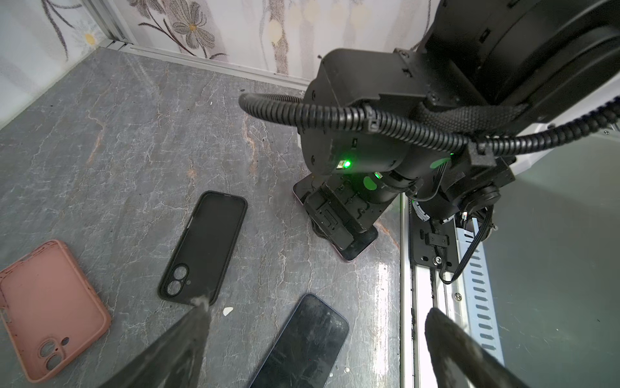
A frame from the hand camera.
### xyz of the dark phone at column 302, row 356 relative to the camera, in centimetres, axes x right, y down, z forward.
[-1.8, 18.4, 25.9]

